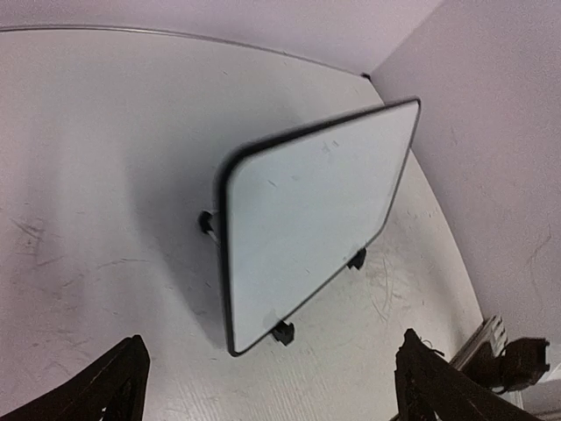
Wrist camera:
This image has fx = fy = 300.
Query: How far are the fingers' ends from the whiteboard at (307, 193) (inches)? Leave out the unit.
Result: 5.3
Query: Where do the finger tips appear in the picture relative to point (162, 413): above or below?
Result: above
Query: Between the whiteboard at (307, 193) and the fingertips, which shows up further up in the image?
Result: the whiteboard at (307, 193)
